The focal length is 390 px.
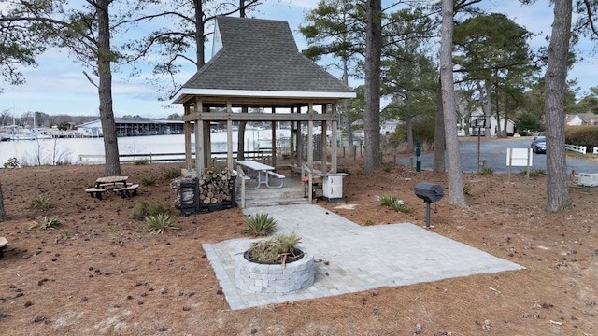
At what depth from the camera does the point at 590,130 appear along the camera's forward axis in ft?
88.6

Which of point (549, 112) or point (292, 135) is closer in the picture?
point (549, 112)

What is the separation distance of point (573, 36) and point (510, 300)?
38.1 ft

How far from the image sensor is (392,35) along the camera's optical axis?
15.7m

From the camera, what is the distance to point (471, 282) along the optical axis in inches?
186

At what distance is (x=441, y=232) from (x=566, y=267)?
2.06 metres

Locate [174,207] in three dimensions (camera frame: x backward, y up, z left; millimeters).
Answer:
(-8906, -899, 2823)

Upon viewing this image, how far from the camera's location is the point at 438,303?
417 cm

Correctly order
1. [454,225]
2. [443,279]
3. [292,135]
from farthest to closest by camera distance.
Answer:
[292,135] > [454,225] > [443,279]

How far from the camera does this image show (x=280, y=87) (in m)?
9.31

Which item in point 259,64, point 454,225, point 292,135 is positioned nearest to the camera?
point 454,225

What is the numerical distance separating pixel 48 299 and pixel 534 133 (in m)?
55.5

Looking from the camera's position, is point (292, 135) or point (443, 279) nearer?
point (443, 279)

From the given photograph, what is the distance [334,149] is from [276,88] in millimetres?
2222

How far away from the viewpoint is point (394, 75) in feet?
81.5

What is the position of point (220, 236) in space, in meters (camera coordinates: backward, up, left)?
(-6.85, -1.20, 1.37)

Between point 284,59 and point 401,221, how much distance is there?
5.30m

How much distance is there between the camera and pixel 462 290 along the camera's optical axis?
448 centimetres

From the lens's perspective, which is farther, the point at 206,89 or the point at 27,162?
the point at 27,162

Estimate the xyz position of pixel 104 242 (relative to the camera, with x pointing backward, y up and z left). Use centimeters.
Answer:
(-650, -123, 322)

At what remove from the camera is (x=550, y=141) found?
8.30 metres

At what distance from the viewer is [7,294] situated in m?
4.42

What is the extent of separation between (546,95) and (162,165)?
15553 mm
